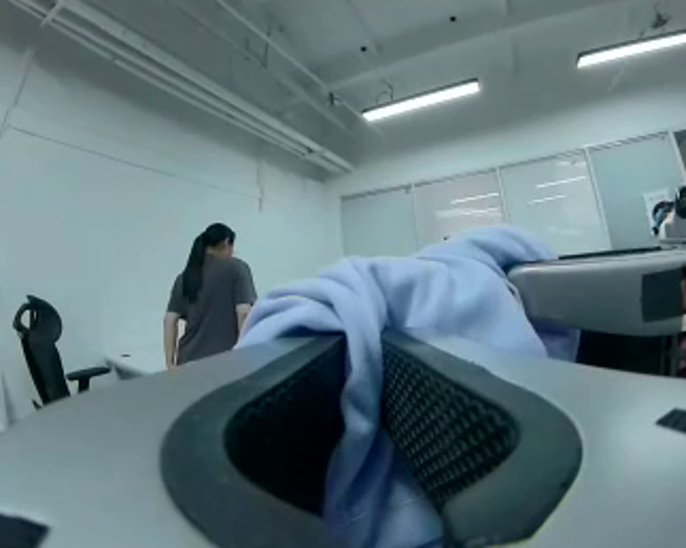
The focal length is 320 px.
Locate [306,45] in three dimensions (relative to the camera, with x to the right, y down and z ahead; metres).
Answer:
(-0.405, -2.327, 2.734)

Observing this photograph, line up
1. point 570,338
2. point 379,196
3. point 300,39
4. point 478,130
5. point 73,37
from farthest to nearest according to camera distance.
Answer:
point 379,196
point 478,130
point 300,39
point 73,37
point 570,338

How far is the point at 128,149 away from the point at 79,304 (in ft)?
3.68

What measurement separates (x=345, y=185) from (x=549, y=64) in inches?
119.13

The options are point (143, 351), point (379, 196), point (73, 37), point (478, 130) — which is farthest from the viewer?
point (379, 196)

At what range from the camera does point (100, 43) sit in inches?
51.90

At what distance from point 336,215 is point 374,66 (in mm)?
2000

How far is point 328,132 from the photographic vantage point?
388.9 centimetres

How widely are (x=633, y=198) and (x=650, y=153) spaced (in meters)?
0.54

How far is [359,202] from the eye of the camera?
4057mm

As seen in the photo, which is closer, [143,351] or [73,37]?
[73,37]

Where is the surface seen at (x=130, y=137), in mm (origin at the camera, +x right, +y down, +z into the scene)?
(-1588, -908, 1966)

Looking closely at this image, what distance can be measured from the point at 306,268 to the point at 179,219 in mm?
1701

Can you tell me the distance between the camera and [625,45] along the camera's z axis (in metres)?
1.60

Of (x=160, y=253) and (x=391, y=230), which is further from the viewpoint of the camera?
(x=391, y=230)

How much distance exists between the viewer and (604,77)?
252.2 centimetres

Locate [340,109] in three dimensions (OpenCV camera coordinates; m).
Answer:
(-0.038, -2.084, 3.713)

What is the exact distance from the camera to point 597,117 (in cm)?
265.2

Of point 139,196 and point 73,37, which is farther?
point 139,196

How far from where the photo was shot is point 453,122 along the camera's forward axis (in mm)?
3418

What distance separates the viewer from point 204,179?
259.9cm

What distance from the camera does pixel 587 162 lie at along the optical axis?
109.44 inches

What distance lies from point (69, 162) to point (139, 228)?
66.1 cm
